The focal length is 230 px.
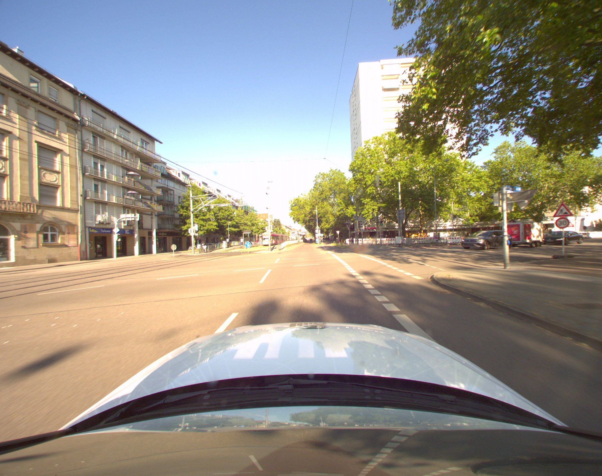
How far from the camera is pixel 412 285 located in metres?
6.67

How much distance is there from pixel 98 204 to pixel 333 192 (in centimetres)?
5431

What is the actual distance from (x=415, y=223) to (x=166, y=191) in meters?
57.7

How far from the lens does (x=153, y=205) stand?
3683 cm

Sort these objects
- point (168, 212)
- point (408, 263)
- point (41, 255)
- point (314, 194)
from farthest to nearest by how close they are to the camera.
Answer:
point (314, 194), point (168, 212), point (41, 255), point (408, 263)

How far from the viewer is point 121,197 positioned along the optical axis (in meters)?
31.4

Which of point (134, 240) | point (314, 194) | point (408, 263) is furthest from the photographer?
point (314, 194)

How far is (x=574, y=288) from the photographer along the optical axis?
17.0ft

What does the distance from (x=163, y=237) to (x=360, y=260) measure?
1799 inches

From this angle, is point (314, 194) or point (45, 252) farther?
point (314, 194)

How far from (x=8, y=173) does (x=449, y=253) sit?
36234 millimetres

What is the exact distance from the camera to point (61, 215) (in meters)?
23.7

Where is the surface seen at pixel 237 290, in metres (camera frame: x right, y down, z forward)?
(-1.80, 1.47, 6.43)

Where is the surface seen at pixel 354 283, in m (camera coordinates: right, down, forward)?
(1.72, 1.42, 7.13)

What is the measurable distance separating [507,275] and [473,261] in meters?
5.35

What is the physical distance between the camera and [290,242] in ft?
141

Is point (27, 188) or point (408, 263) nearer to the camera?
point (408, 263)

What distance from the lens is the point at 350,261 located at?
12678mm

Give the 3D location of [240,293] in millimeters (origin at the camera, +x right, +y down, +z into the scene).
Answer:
(-1613, 1480, 6143)

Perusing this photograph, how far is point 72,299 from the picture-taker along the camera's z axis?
6071 mm

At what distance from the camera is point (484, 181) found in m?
39.0

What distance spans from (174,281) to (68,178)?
27.2 meters

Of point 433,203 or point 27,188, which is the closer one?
point 27,188
